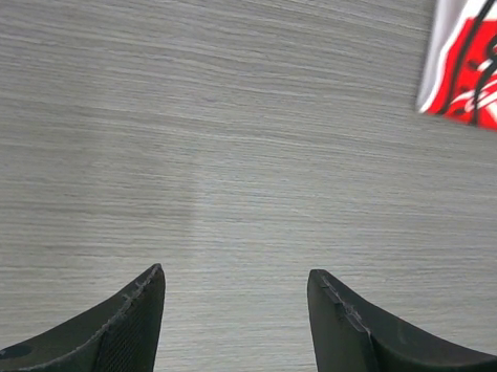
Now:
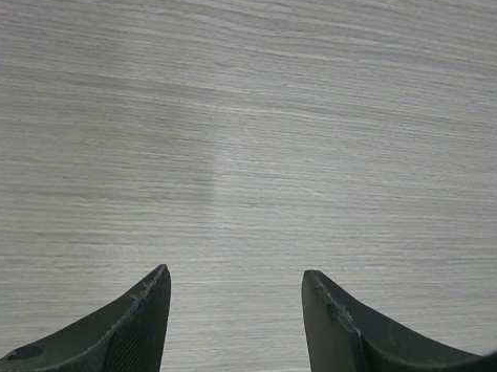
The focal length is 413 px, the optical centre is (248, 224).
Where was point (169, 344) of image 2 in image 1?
[163, 351]
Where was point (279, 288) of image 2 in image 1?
[265, 297]
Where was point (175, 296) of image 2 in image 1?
[170, 304]
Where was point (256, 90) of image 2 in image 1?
[238, 121]
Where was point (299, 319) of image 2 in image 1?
[287, 325]
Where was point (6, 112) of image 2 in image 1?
[25, 139]
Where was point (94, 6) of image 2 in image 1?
[102, 53]
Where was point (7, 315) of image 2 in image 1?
[15, 325]
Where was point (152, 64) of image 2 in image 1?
[150, 99]
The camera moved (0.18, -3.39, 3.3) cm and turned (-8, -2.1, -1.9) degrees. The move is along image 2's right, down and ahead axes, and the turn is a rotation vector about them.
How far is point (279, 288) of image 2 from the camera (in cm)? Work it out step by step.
Same point in image 1: (265, 297)
Lens distortion: small
Corrected for the turn = (265, 297) rotated by (8, 2.1, 1.9) degrees = (278, 239)
Shift in y = 239 - 288 = -49 px
Pixels from centre = 239 - 224 = 15 px
Depth = (focal length * move down - pixels from centre * move ahead) / shift = (413 * (-3.39) - 15 * 3.3) / (-49) = (-1400.07 - 49.5) / (-49) = -1449.57 / (-49) = 29.6 cm
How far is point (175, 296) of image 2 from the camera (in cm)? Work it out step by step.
Same point in image 1: (170, 304)
Lens distortion: small
Corrected for the turn = (170, 304) rotated by (8, 2.1, 1.9) degrees = (185, 243)
Shift in y = 243 - 296 = -53 px
Pixels from centre = 243 - 224 = 19 px
Depth = (focal length * move down - pixels from centre * move ahead) / shift = (413 * (-3.39) - 19 * 3.3) / (-53) = (-1400.07 - 62.7) / (-53) = -1462.77 / (-53) = 27.6 cm
